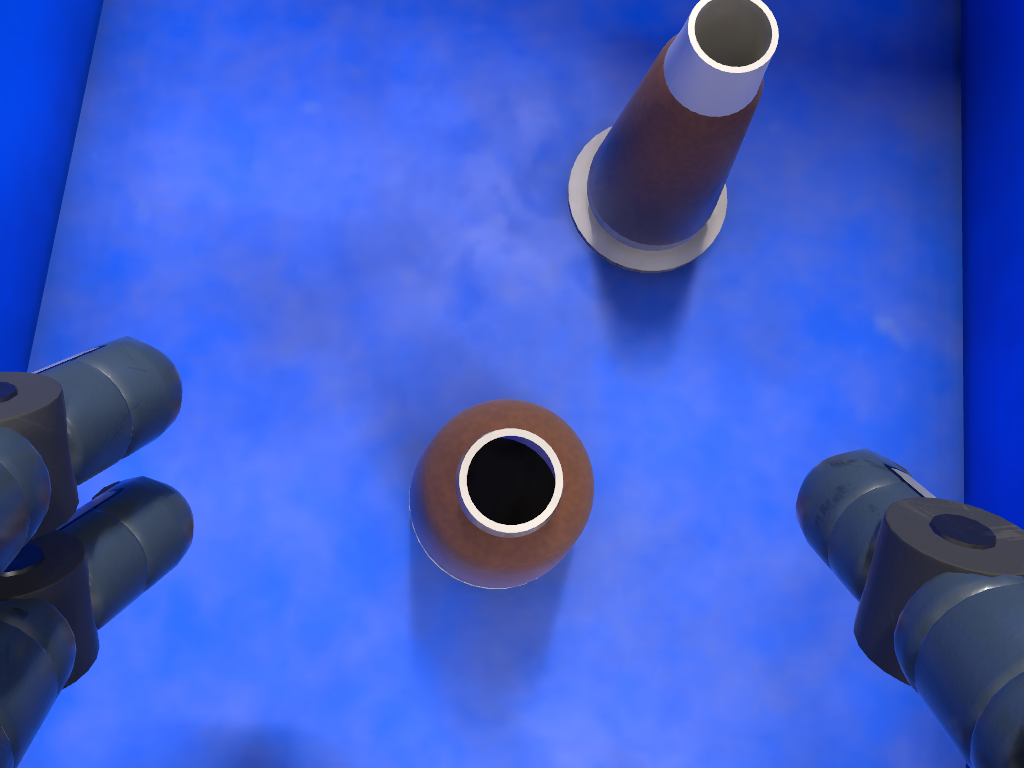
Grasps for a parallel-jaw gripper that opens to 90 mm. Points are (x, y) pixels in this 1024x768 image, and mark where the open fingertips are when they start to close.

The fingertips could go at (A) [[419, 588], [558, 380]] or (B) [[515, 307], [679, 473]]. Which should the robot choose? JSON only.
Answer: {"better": "A", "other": "misses"}

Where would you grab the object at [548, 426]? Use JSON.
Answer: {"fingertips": [[411, 417], [597, 564]]}

